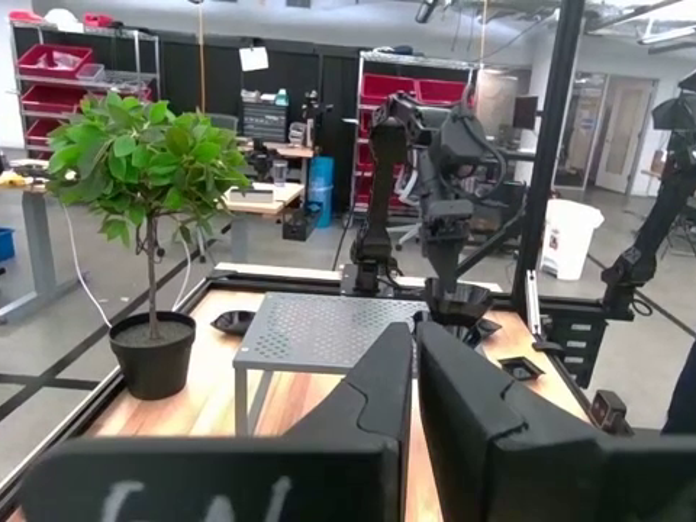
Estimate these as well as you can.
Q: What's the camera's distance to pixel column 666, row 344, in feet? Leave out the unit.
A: 9.5
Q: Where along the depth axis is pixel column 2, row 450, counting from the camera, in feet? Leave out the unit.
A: 5.7
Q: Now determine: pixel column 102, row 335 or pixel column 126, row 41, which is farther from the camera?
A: pixel column 126, row 41
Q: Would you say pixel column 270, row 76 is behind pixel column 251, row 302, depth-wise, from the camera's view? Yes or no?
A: Yes.
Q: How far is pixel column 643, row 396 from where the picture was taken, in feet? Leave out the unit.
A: 7.5
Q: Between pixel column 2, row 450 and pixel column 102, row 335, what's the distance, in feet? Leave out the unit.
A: 2.8
